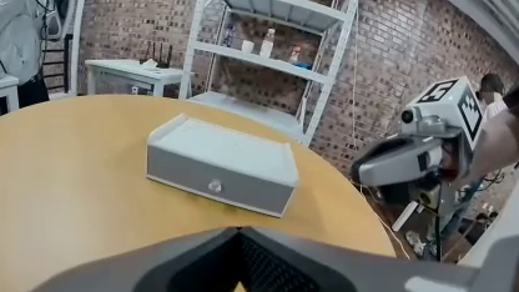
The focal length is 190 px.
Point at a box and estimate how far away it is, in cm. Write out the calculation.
Location: (222, 167)
Edges: (148, 143), (297, 185)
Size in the image = sqrt((297 - 148)^2 + (185 - 143)^2) = 155 px
Physical size: about 24.7 cm
Depth = focal length * physical size / size in the image = 190 * 24.7 / 155 = 30.3 cm
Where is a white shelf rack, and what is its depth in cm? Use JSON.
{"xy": [262, 58], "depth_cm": 116.6}
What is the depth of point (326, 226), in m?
0.314
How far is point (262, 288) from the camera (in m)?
0.084
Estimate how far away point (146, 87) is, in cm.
143.2
